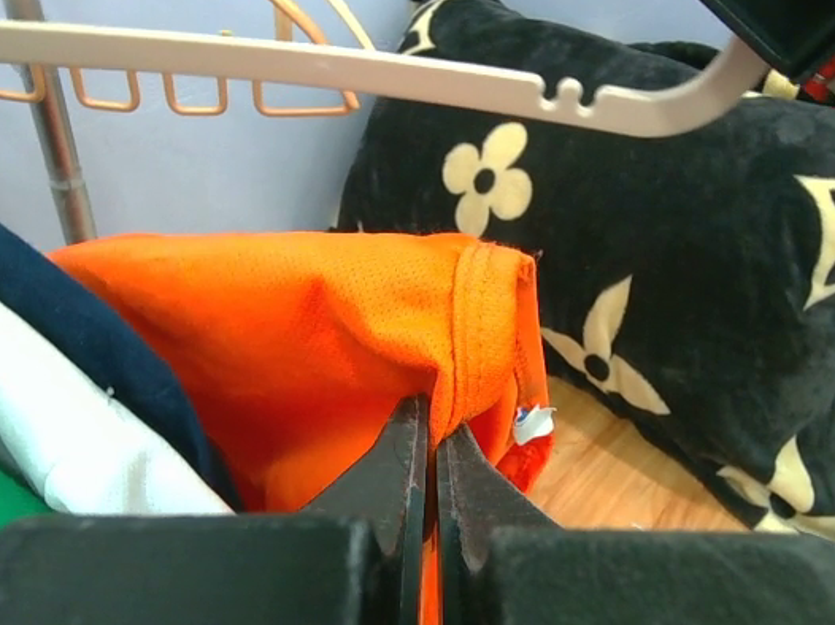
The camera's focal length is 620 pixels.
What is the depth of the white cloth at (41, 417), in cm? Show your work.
Actual size ≈ 2.8 cm
Endpoints: (5, 464), (80, 369)
Size in the image = √((80 − 5)² + (464 − 369)²) = 121 px
Distance from the camera = focal length × actual size ÷ size in the image = 620 × 2.8 ÷ 121 = 14.3 cm
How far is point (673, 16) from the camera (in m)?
0.68
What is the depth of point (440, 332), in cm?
12.3
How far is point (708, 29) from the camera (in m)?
0.66
